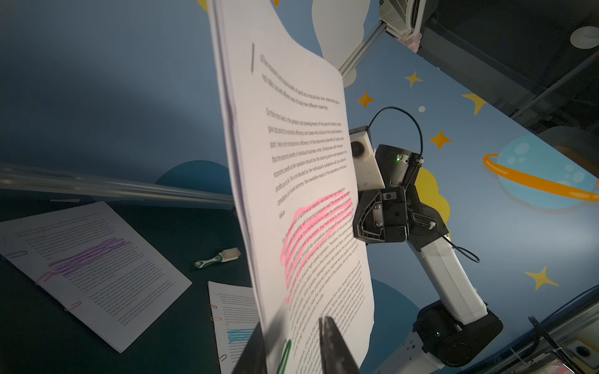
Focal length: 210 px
> Could you work out the distance between the purple-banded document at (x=94, y=269) and the green paperclip at (x=284, y=354)? (Unit: centimeters) Answer in a sentence.
Measured point to point, the purple-banded document at (x=94, y=269) and the green paperclip at (x=284, y=354) are 49.6 centimeters apart.
> How far into the scene is the green paperclip at (x=284, y=354), counting from the camera? (Unit: centimeters) Answer in a sentence.
The green paperclip at (x=284, y=354) lies at roughly 10.1 centimeters from the camera.
> I want to know how far the spot at (x=245, y=141) is from the camera. (Unit: centimeters) Answer in a sentence.
In this image, the depth of the spot at (x=245, y=141) is roughly 7.6 centimeters.
> How far does the purple-banded document at (x=94, y=269) lie from the point of view of this shot? (Unit: centimeters) Answer in a sentence.
Relative to the camera, the purple-banded document at (x=94, y=269) sits at a depth of 40.8 centimeters.
